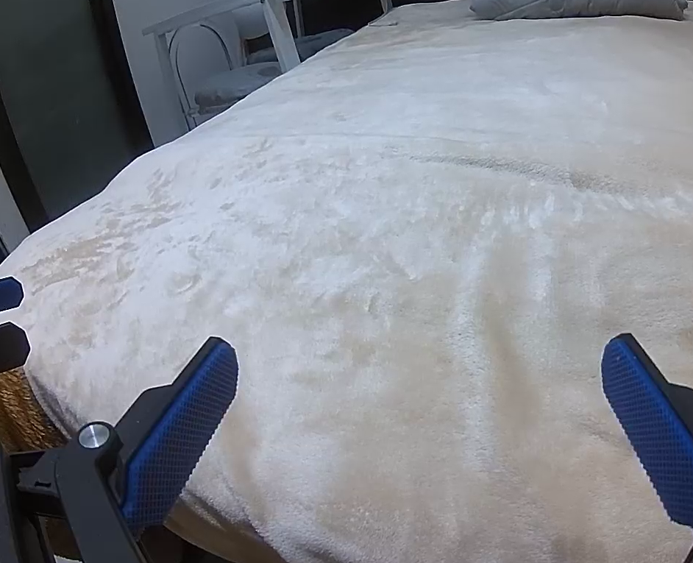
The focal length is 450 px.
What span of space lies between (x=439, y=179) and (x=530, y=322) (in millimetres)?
184

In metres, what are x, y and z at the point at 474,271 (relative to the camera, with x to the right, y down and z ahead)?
(0.081, -0.005, 0.281)

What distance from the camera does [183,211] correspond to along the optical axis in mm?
464

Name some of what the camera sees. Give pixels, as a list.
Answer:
- dark glass door (31, 23)

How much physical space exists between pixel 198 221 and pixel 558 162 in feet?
1.13

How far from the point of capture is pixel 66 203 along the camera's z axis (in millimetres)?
1483

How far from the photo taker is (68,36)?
1.31m

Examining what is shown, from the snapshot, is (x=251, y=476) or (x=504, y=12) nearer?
(x=251, y=476)

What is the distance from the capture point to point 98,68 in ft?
4.85

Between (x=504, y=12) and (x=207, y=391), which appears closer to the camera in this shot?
(x=207, y=391)

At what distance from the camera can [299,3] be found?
1.94 metres

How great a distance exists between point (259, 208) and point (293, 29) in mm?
2007

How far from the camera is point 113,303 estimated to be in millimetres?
356

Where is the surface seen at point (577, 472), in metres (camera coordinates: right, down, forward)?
(0.099, 0.090, 0.171)

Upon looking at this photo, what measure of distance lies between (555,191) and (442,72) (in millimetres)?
439

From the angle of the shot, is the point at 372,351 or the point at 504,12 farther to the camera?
the point at 504,12

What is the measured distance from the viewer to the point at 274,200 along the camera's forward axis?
426 mm

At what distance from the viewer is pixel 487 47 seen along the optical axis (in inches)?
31.21
